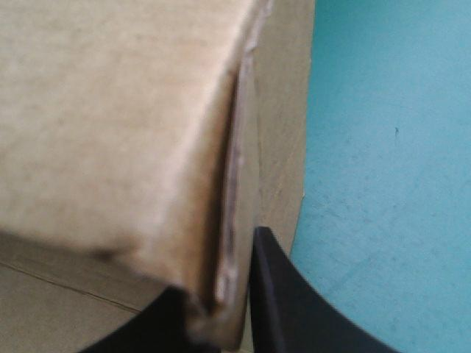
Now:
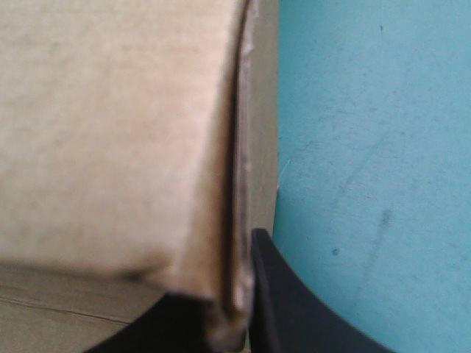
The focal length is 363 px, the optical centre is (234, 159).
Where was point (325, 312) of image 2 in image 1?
on the gripper
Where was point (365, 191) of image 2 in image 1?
[346, 306]
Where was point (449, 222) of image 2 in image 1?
out of view
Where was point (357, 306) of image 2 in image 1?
out of view
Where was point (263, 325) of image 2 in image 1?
on the gripper
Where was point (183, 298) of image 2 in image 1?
on the gripper
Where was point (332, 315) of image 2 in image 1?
on the gripper
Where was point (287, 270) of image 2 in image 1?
on the gripper
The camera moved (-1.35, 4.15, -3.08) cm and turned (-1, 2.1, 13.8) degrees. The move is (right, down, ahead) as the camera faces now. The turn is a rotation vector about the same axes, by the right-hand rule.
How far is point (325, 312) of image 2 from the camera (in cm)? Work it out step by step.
Match in image 1: it moves with the camera, so can't triangulate
Estimated depth ≈ 7.4 cm
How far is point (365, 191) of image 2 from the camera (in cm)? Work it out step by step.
Match in image 1: (346, 306)
Lens distortion: small
Corrected for the turn = (346, 306) rotated by (1, -2.1, -13.8) degrees = (361, 268)
Shift in y = 268 - 191 = 77 px
Pixels from centre = 268 - 159 = 109 px
Depth = (focal length * move down - pixels from centre * move ahead) / shift = (363 * 4.15 - 109 * (-3.08)) / 77 = (1506.45 - (-335.72)) / 77 = 1842.17 / 77 = 23.9 cm
